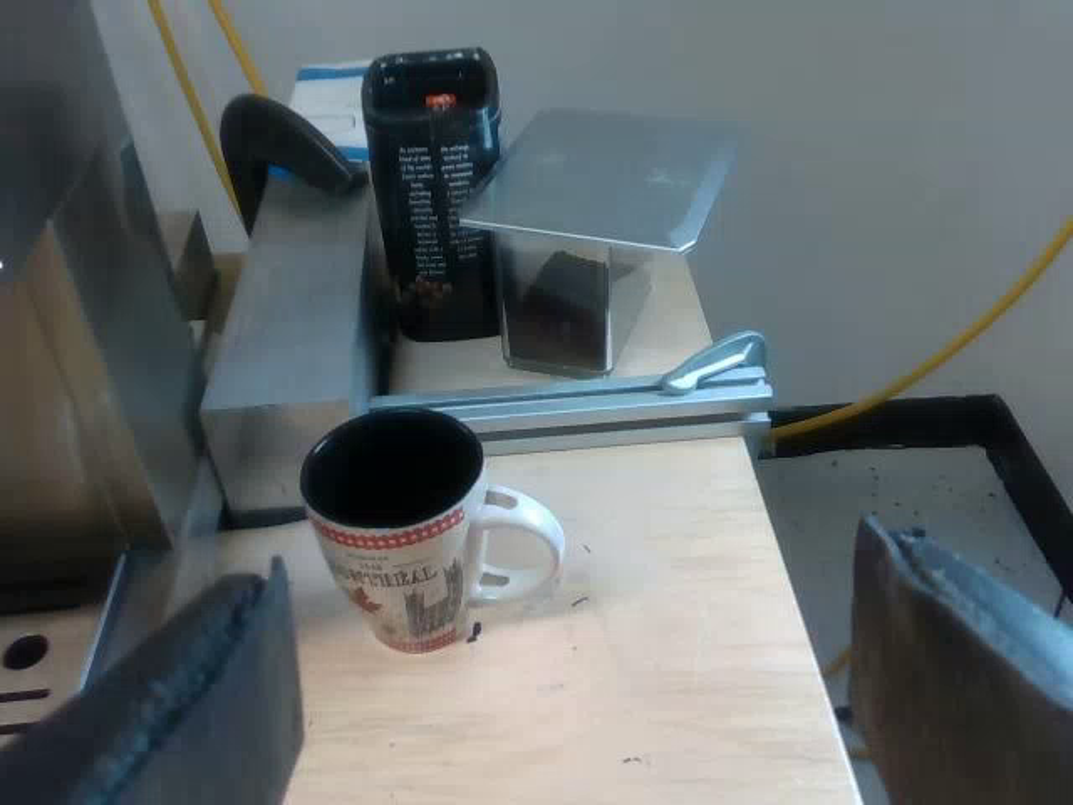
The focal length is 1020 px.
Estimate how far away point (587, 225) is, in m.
0.59
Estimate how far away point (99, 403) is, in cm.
44.4
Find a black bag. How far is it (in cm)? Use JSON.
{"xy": [431, 185], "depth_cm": 63.7}
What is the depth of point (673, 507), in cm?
57.6
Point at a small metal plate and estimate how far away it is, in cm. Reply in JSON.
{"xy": [596, 195], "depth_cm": 61.9}
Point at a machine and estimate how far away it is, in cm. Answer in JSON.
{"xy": [66, 301], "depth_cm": 41.6}
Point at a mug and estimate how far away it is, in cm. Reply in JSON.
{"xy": [411, 535], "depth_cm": 43.3}
